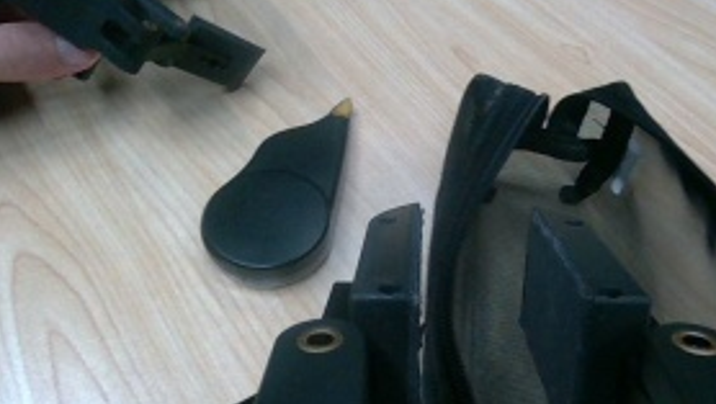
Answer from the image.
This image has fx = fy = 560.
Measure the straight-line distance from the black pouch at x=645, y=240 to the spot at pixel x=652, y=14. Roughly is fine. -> 189 millimetres.
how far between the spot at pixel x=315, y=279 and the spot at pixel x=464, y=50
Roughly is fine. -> 160 millimetres.
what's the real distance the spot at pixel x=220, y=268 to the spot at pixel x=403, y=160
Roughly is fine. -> 93 millimetres.
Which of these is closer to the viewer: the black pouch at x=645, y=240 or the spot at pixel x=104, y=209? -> The black pouch at x=645, y=240.
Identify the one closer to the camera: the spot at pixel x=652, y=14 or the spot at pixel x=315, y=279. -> The spot at pixel x=315, y=279.
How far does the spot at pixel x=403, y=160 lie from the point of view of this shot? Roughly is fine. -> 257 millimetres.
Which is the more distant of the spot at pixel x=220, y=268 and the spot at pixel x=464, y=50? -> The spot at pixel x=464, y=50.
